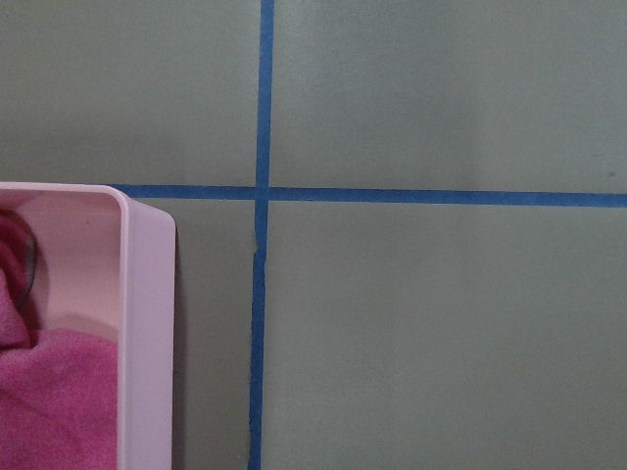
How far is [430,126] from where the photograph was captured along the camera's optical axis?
35.0 centimetres

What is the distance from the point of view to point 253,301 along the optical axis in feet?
1.159

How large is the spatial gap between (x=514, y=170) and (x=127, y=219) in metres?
0.278

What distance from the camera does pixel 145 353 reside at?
0.936ft

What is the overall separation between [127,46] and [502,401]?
0.402 m

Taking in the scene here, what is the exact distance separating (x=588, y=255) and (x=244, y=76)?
299 millimetres

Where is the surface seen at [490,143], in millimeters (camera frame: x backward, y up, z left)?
(-349, 69, -135)

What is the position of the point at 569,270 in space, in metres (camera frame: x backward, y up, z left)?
(-0.348, -0.029, -0.196)

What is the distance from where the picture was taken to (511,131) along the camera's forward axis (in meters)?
0.348

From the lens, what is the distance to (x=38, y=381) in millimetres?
326

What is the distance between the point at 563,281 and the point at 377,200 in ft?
0.511

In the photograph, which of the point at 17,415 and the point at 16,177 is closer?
the point at 17,415

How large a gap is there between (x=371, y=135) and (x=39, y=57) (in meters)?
0.269

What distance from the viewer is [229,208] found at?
0.354 meters

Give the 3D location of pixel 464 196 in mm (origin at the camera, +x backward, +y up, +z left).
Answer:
(-349, 29, -116)

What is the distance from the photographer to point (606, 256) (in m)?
0.347

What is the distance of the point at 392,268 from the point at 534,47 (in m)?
0.202

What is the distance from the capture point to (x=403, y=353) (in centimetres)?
35.1

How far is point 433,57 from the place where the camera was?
35.0cm
